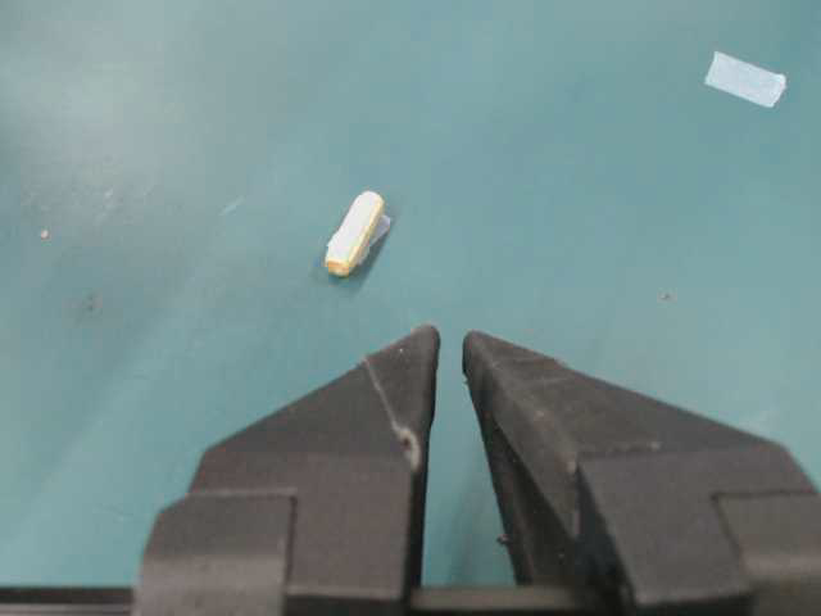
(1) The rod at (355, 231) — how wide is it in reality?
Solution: 12 mm.
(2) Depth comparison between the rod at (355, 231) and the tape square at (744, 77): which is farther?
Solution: The tape square.
